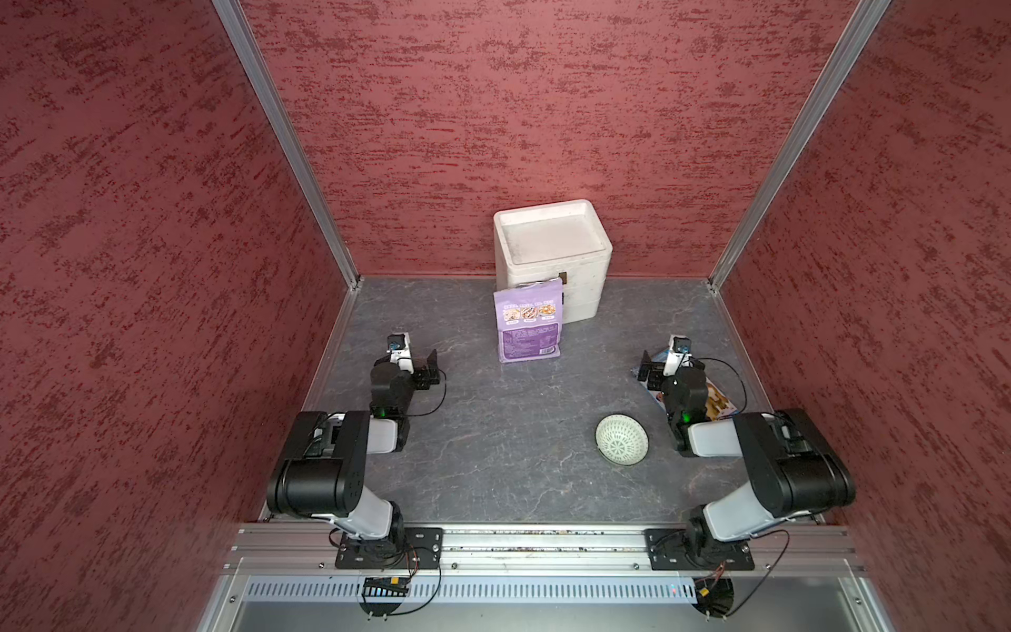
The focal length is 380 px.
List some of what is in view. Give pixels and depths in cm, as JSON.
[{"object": "white three-drawer foam cabinet", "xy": [570, 242], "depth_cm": 98.8}]
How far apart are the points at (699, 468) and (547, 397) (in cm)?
37.6
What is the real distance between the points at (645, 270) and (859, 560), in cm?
83.8
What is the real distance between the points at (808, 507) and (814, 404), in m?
0.52
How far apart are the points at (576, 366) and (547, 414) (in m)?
0.16
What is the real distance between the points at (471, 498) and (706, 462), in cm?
53.7
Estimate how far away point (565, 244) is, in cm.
98.3
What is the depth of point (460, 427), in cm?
91.8
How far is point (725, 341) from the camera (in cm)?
108.9
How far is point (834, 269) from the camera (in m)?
0.81
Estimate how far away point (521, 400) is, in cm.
96.5
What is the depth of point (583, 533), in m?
0.78
